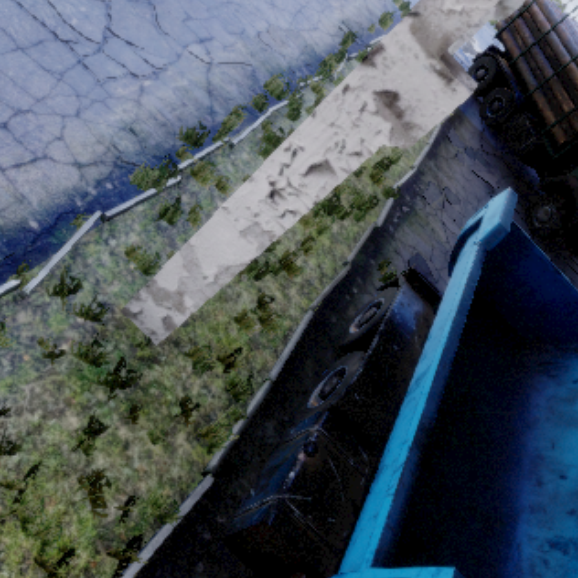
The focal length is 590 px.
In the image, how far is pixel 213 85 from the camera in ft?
34.2

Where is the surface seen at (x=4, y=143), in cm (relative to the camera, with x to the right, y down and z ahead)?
(-349, -185, 739)

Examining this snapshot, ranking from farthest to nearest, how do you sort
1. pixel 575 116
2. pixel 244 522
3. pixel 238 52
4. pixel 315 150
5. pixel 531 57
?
pixel 531 57 → pixel 575 116 → pixel 238 52 → pixel 244 522 → pixel 315 150

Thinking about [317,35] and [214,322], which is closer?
[214,322]

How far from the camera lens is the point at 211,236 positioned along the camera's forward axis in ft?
19.7

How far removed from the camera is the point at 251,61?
37.9 feet

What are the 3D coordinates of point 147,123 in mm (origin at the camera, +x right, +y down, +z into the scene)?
(-2144, -2581, 8900)

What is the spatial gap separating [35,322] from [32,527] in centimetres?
200

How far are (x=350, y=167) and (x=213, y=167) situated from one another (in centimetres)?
498

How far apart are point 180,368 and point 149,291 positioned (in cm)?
111

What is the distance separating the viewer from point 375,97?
442 cm

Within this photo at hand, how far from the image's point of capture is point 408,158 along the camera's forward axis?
13701mm

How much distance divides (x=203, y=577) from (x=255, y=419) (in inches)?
71.7

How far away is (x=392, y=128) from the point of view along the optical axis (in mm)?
4503

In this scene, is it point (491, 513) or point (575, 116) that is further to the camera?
point (575, 116)

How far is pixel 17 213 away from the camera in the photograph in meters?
7.09

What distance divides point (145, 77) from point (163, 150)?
1546mm

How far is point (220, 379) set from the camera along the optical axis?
772 cm

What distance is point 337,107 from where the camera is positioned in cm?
460

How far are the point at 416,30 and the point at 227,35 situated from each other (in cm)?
847

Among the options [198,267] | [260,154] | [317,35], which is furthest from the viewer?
[317,35]

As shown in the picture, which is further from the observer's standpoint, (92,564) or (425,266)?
(425,266)

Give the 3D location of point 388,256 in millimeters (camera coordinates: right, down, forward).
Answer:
(1958, -679, 11216)
